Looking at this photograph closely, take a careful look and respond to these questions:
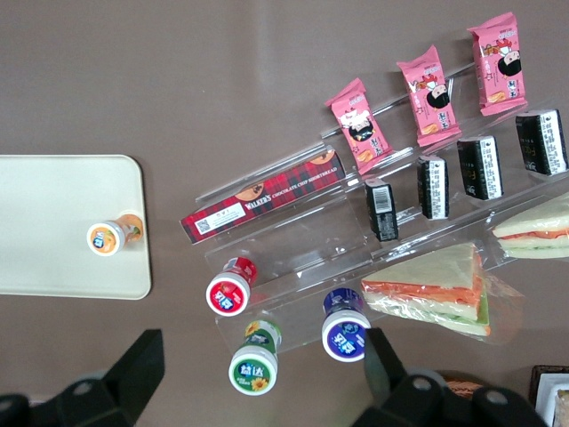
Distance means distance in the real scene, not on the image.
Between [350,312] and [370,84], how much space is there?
35.1cm

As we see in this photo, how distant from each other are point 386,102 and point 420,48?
0.091m

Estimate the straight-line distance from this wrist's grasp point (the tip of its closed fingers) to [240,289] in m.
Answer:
0.287

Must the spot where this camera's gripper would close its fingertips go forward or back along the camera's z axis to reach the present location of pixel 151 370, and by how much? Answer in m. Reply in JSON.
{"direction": "back", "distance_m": 0.026}

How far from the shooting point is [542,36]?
1.609ft

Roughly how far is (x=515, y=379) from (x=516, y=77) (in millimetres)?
507

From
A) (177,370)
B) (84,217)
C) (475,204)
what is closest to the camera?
(475,204)

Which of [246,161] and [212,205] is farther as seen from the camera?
[246,161]

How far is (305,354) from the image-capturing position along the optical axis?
633 mm

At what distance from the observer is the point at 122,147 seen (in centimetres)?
58.7

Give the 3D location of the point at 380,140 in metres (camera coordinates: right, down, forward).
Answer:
(0.128, -0.102, 0.479)

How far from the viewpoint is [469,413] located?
0.091m

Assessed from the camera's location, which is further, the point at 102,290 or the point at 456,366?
the point at 102,290

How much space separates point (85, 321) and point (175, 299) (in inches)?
7.72

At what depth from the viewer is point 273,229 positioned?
1.853ft

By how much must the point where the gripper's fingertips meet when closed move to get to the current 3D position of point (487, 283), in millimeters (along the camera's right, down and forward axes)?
(219, 19, 202)

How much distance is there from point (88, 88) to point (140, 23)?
14.1cm

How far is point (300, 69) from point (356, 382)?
55.7cm

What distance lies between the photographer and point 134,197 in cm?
60.1

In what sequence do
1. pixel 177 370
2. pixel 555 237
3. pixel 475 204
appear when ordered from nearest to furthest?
pixel 555 237 → pixel 475 204 → pixel 177 370

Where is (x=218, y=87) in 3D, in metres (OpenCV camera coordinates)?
(-0.113, -0.204, 0.551)

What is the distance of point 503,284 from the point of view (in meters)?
0.338

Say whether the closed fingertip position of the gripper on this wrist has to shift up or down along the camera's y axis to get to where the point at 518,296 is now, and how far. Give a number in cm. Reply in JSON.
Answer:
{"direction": "down", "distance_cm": 2.3}

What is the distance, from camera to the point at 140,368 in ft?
0.387

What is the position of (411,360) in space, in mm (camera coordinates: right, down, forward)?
(221, 264, 613)

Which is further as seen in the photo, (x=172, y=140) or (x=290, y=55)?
(x=172, y=140)

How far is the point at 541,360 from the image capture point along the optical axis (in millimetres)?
589
